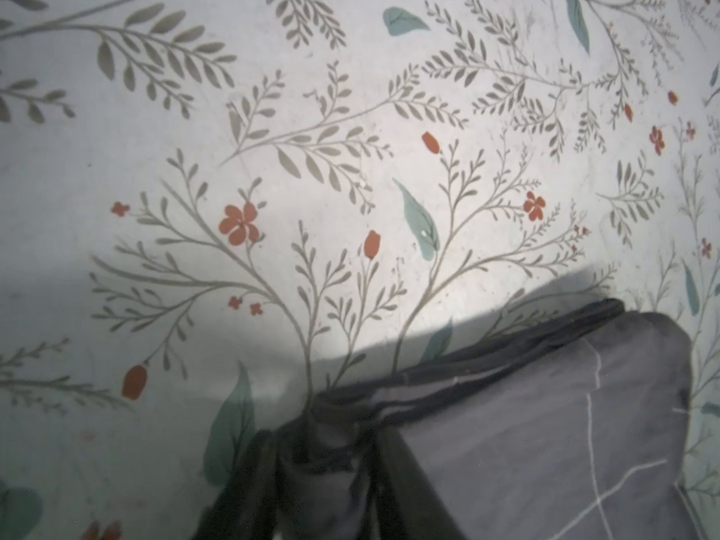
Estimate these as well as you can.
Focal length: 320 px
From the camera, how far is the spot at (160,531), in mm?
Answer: around 80 millimetres
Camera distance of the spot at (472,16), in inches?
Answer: around 5.9 inches
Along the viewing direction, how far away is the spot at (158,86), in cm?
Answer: around 8.6 centimetres
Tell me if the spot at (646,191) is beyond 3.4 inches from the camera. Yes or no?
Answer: yes
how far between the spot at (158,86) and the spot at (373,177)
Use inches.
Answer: around 2.9 inches
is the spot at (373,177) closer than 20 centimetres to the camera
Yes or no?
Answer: yes
